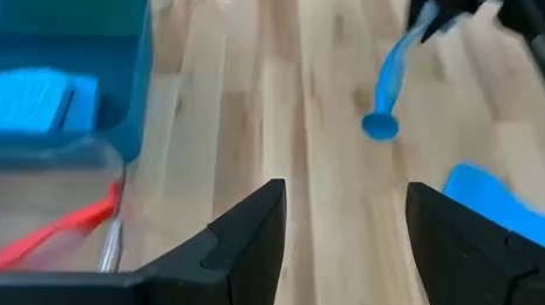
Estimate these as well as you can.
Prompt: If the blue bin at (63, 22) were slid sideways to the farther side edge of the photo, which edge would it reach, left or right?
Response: right

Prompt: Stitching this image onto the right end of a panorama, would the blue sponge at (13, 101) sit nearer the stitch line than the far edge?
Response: yes

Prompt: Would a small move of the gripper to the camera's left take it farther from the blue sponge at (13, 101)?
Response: no

